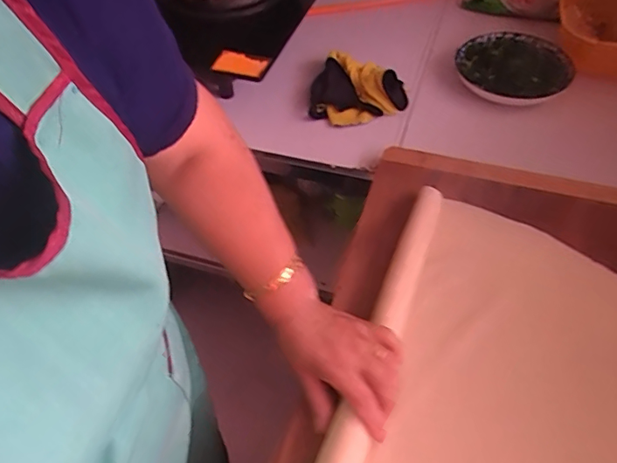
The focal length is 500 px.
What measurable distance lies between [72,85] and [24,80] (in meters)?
0.019

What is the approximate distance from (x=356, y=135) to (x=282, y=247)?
0.354 m

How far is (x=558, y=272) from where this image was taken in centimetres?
54.3

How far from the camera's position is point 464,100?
2.706 ft

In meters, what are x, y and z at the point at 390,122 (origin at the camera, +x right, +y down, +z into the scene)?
(0.126, -0.167, 0.761)

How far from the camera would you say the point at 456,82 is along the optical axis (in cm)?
81.9

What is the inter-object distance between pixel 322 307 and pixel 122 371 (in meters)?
0.271

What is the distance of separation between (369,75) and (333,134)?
109mm

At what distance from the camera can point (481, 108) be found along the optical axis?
805 millimetres

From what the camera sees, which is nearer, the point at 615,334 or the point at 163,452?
the point at 163,452

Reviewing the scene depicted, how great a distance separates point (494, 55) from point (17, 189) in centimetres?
76.9

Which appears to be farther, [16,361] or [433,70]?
[433,70]

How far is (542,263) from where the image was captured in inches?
21.70

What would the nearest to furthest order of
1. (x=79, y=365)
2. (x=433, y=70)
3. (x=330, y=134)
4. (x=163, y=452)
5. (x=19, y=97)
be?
(x=19, y=97)
(x=79, y=365)
(x=163, y=452)
(x=330, y=134)
(x=433, y=70)

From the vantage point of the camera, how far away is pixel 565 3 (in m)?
0.846

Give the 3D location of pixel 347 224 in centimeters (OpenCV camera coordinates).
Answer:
(8.3, -1.6, 105.4)

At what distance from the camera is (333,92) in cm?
80.6

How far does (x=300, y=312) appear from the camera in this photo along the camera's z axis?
1.507 feet

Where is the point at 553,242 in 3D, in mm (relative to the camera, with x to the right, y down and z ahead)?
(286, 13, 578)

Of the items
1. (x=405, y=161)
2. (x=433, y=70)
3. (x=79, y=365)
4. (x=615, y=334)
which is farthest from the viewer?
(x=433, y=70)

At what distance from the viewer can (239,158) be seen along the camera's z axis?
0.408 m

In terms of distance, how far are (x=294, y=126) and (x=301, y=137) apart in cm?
2.7

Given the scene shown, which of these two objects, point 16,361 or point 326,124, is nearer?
point 16,361
